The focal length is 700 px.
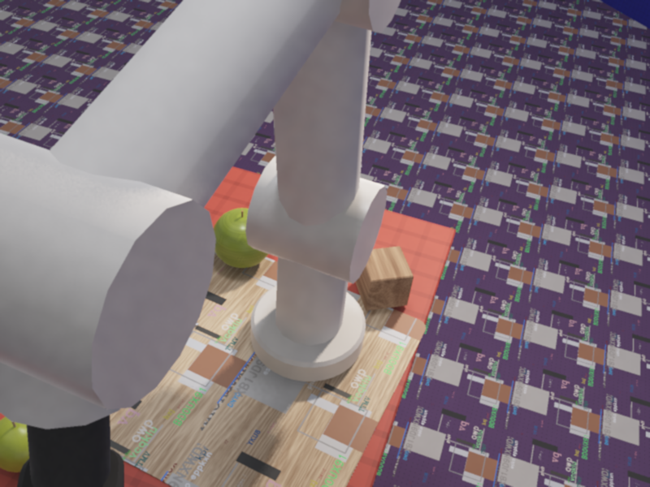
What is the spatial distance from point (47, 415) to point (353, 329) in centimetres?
52.2

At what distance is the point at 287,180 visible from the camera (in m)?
0.65

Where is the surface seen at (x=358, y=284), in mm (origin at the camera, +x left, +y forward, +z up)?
(-45, 923, -54)

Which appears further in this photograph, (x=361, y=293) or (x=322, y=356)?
(x=361, y=293)

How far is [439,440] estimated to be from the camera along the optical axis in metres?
1.62

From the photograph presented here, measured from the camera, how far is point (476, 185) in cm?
234.9

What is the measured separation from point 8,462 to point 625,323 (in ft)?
5.58

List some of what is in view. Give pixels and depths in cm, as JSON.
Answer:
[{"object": "block", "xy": [385, 279], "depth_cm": 87.0}]

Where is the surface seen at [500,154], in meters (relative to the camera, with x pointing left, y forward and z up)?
(-0.631, 2.492, 0.319)

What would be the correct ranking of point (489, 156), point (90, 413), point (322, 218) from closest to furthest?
point (90, 413)
point (322, 218)
point (489, 156)

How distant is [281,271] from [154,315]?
42.8 cm

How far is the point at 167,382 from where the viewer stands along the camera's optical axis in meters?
0.80

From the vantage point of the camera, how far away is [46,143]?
2.34 meters

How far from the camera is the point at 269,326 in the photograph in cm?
82.8

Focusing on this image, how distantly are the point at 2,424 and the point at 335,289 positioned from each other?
363 millimetres

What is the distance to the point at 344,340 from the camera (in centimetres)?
82.1

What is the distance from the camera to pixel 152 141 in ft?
1.14

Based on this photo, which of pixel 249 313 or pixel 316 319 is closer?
pixel 316 319
